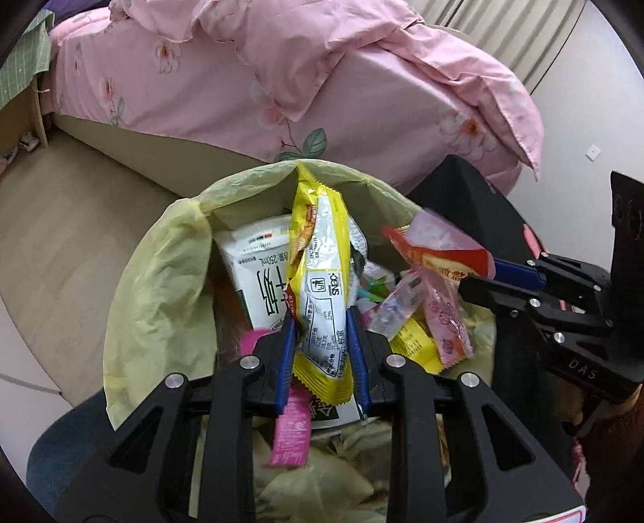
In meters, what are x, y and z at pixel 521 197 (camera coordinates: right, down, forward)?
(1.195, -0.353, 1.061)

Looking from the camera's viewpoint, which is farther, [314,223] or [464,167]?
[464,167]

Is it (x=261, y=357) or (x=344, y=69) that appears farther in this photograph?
(x=344, y=69)

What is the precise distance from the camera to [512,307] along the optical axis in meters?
0.103

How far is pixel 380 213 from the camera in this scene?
0.658 feet

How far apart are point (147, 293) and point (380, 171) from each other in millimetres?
411

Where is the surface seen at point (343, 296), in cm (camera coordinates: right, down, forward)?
(1.2, 1.9, 11.6)

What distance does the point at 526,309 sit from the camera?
98mm

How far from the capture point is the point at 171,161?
0.555 metres

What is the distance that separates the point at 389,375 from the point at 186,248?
10.6cm

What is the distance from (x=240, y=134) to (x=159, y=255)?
1.409 ft

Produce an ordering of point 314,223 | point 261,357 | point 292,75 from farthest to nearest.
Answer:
point 292,75 > point 314,223 > point 261,357

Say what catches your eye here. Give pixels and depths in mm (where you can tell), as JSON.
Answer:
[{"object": "yellow snack wrapper", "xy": [322, 289], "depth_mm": 115}, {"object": "white carton", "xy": [257, 273]}, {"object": "pale yellow bag", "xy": [160, 273], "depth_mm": 96}]

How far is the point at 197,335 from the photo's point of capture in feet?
0.335

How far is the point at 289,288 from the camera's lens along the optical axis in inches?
4.60

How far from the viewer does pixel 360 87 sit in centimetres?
31.4

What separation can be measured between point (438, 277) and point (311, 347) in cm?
9.1

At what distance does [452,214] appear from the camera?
10.32 inches
